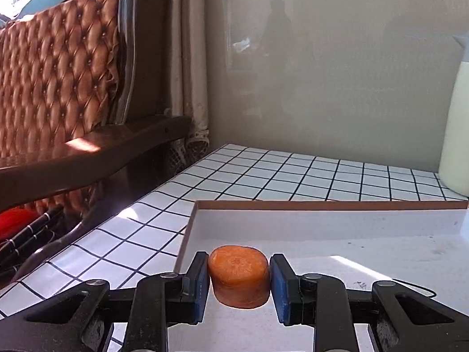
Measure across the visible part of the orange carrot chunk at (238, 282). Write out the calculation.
Physical size ≈ 2.7 cm
Edge pixels: (238, 245), (238, 308)
Size in the image = 308 - 245 = 63 px
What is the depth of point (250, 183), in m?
0.514
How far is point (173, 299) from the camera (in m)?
0.098
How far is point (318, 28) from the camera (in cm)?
59.4
